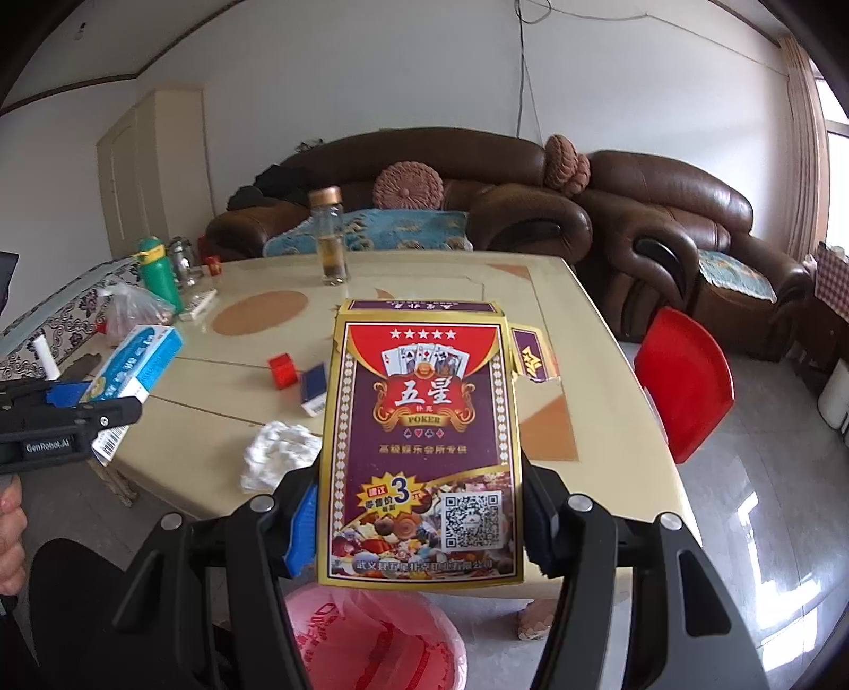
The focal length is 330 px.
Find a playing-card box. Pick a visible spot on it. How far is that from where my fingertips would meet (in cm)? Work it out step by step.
Where the fingertips would meet: at (423, 448), depth ≈ 12.9 cm
Playing-card box: at (424, 445), depth ≈ 9.0 cm
Ahead = object depth - fingertip depth = 9.0 - 12.9 = -3.9 cm
Right of the fingertips ≈ 0.0 cm
Down from the fingertips ≈ -1.2 cm
Straight-line distance = √(ahead² + right² + down²) = √((-3.9)² + 0.0² + (-1.2)²) = 4.1 cm
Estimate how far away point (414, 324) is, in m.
0.11
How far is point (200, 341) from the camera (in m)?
0.50
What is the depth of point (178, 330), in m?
0.55
